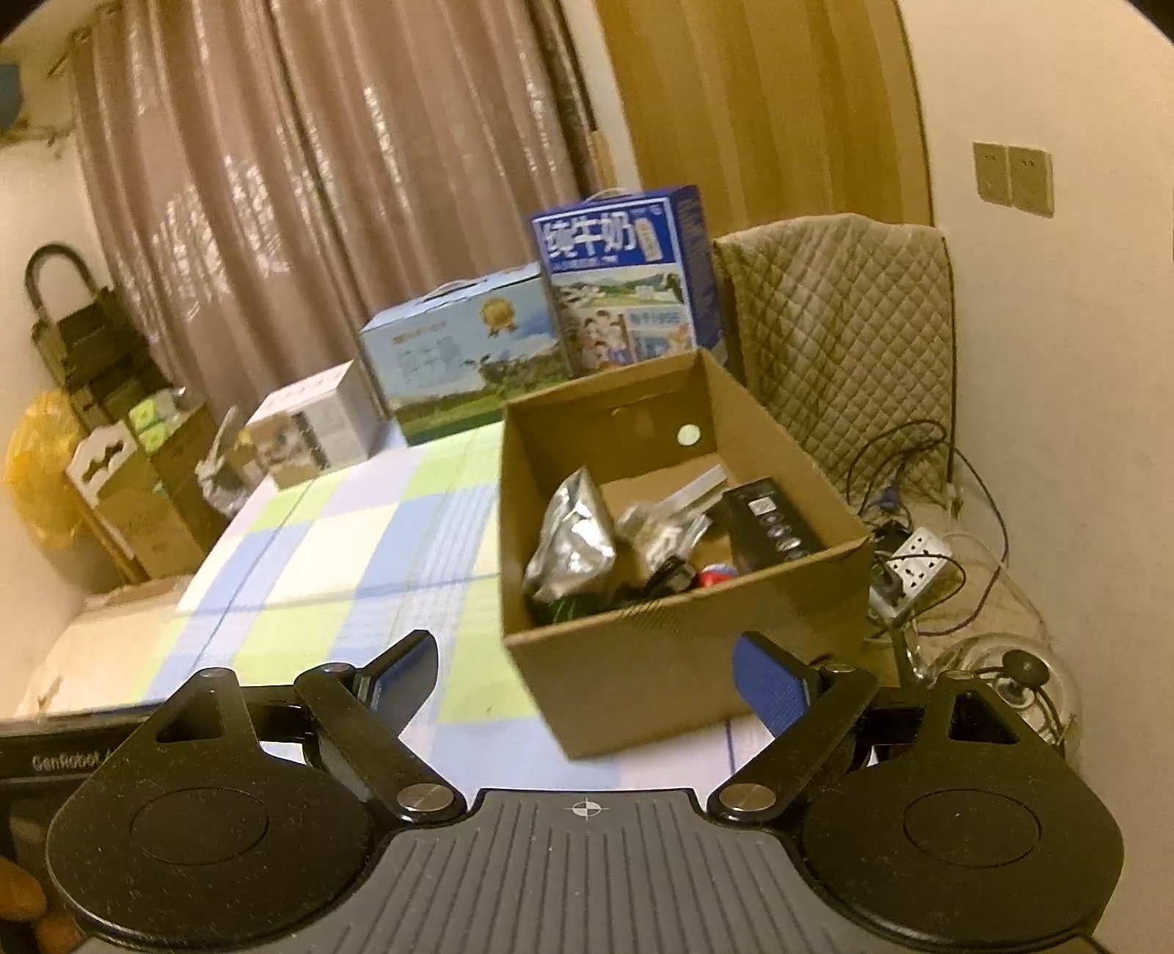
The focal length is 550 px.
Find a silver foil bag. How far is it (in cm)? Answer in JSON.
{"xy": [572, 561], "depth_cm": 43.7}
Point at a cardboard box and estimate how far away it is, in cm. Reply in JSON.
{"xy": [642, 674], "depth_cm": 30.0}
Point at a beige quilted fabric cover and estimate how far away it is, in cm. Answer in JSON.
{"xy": [841, 306], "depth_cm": 74.5}
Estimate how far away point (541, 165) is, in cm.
133.0
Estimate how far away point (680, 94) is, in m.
0.619
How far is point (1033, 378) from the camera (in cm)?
57.6
